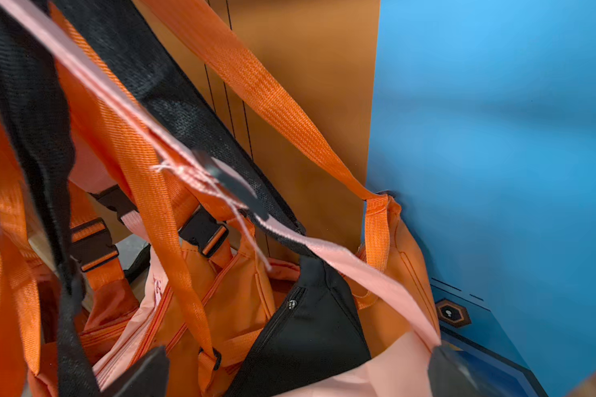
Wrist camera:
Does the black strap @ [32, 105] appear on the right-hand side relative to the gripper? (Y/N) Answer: N
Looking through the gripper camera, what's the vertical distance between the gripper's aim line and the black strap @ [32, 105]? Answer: up 0.072 meters
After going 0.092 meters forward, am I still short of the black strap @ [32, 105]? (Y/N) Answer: N
